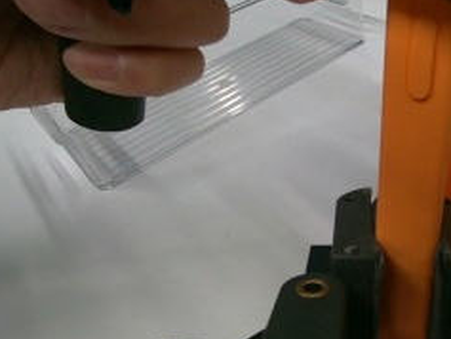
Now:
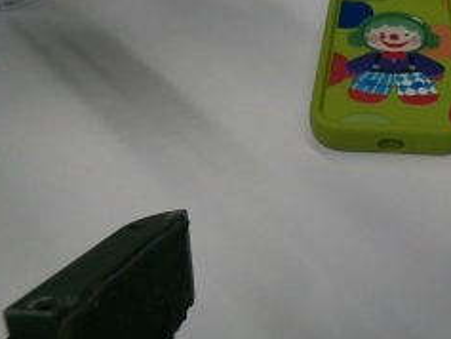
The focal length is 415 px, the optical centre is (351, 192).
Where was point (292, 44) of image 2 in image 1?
hidden
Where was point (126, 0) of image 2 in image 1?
[220, 173]
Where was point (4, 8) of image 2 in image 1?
[106, 187]
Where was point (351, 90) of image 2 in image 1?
out of view
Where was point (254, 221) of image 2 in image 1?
out of view
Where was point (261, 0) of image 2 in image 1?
[357, 171]
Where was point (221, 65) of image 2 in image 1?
hidden
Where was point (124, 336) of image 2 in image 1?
on the gripper
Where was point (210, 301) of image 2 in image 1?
out of view
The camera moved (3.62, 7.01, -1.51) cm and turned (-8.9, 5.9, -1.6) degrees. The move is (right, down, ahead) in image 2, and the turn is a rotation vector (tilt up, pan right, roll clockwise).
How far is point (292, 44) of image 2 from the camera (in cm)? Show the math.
In image 1: hidden, so can't triangulate
Estimated depth ~ 23.7 cm
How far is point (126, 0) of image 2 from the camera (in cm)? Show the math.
In image 1: (220, 173)
Lens distortion: small
With the camera's turn undone = (220, 173) rotated by (8.9, -5.9, 1.6) degrees = (169, 101)
Disparity in y = 101 - 0 = 101 px
Pixels from centre = 101 - 192 = -91 px
Depth = (focal length * move down - pixels from centre * move ahead) / disparity = (415 * 7.01 - (-91) * (-1.51)) / 101 = (2909.15 - 137.41) / 101 = 2771.74 / 101 = 27.4 cm
